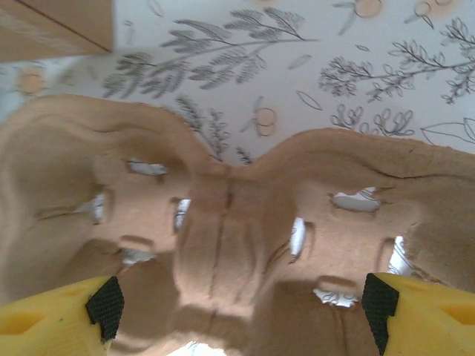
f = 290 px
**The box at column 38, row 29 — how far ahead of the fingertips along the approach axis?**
0.068 m

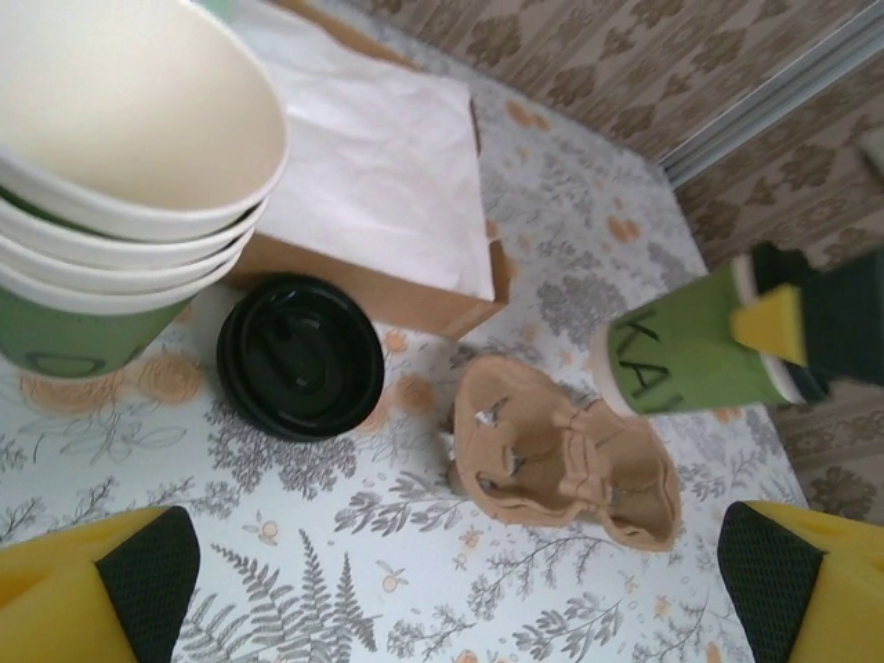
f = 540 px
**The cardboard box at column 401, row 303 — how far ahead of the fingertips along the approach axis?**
0.248 m

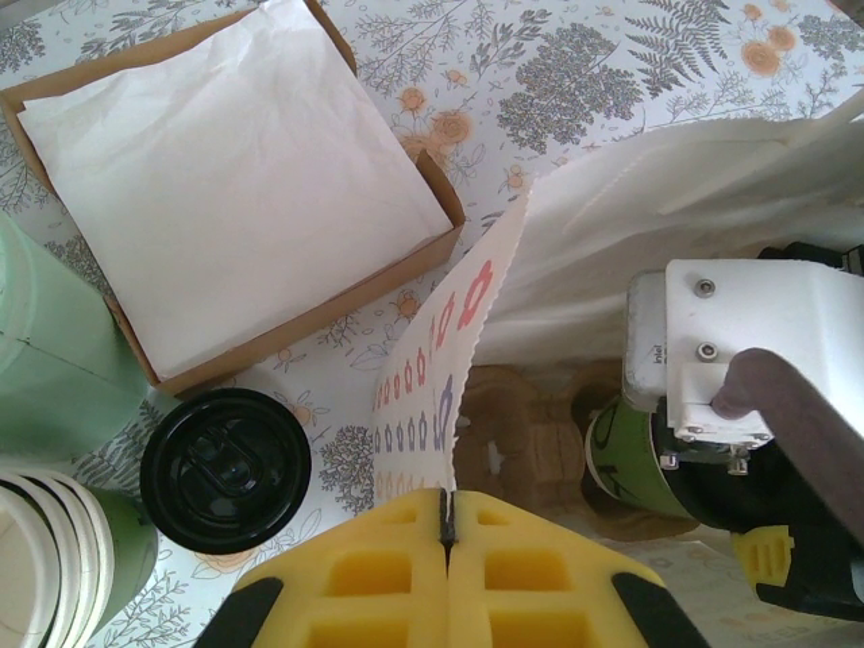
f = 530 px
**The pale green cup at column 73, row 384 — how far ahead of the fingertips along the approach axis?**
0.138 m

